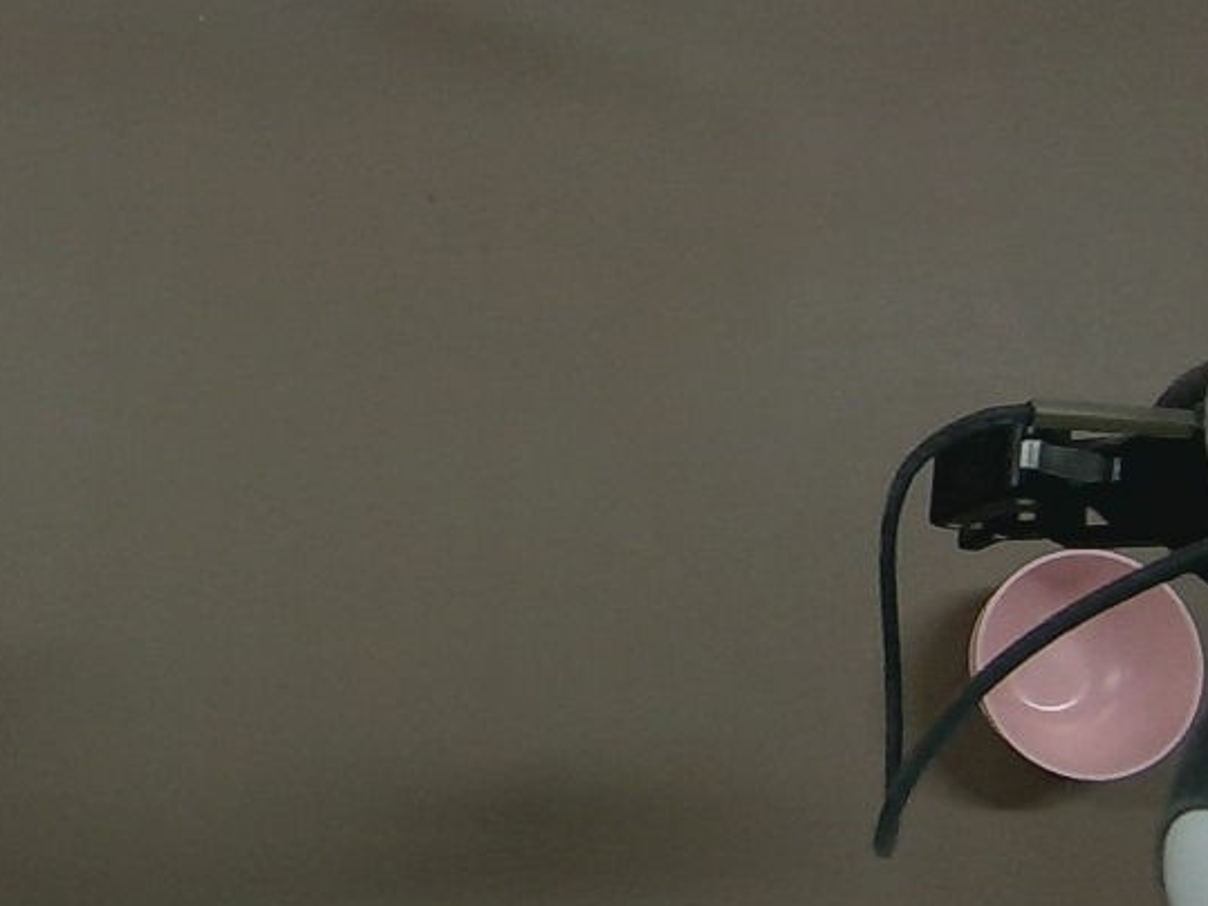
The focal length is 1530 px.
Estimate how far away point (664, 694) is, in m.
0.86
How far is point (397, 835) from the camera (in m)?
0.85
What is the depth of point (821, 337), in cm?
89.3
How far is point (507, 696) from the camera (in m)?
0.86
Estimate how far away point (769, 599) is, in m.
0.88
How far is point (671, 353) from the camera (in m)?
0.89
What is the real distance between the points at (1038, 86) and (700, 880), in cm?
51.1
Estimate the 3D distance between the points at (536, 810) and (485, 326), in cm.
27.8
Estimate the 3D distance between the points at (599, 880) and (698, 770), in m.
0.08
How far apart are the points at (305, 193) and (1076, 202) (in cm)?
45.3
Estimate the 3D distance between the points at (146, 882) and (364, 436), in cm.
27.7
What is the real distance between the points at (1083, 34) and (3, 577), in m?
0.71
